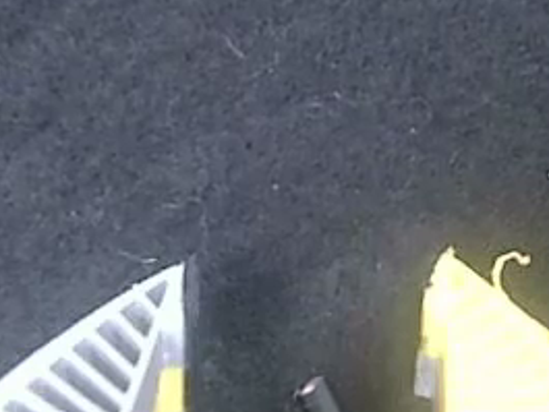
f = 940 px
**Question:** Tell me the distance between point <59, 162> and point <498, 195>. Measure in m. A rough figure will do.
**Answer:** around 0.07 metres

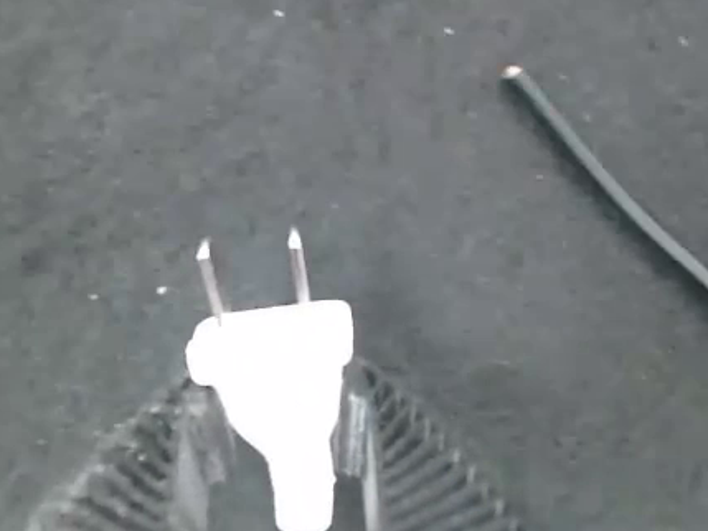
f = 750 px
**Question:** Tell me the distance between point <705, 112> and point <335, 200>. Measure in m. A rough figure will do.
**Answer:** around 0.07 metres

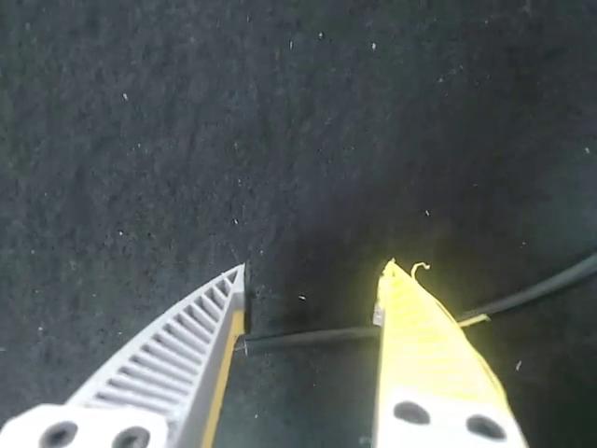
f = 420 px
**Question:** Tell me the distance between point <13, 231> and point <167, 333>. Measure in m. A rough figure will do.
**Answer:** around 0.10 metres

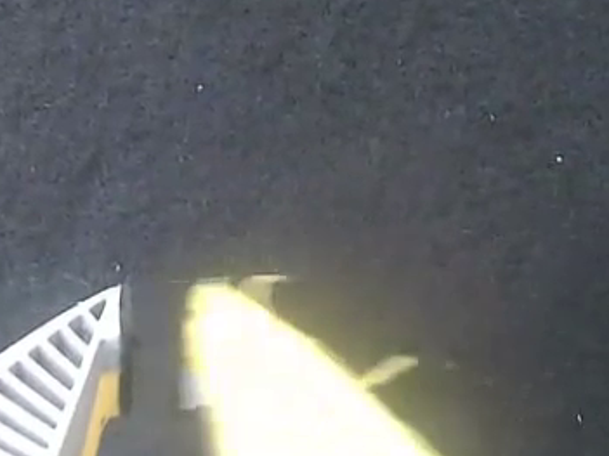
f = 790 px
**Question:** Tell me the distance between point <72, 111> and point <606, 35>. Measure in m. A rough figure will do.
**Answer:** around 0.14 metres

